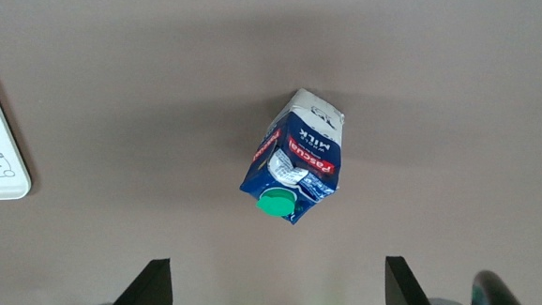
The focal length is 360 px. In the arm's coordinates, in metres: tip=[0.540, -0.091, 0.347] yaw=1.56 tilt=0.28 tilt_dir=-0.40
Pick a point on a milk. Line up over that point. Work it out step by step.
Milk: pixel (295, 160)
Going straight down, the gripper lands at: (319, 79)
Error right in the picture ≈ -0.011 m
Error up in the picture ≈ -0.029 m
Picture right, in the arm's axes = (cos(yaw), sin(yaw)) = (cos(1.56), sin(1.56)) = (0.011, 1.000)
Picture up, in the arm's axes = (-sin(yaw), cos(yaw)) = (-1.000, 0.011)
Move = error right × picture right + error up × picture up = -0.011 × (0.011, 1.000) + (-0.029) × (-1.000, 0.011) = (0.029, -0.011) m
Goal = tip + move = (0.540, -0.091) + (0.029, -0.011) = (0.569, -0.102) m
Length of the move = √(0.029² + (-0.011)²) = 0.031 m
Lined up to begin with (within 0.02 m)? 0.031 ≥ 0.02, so no
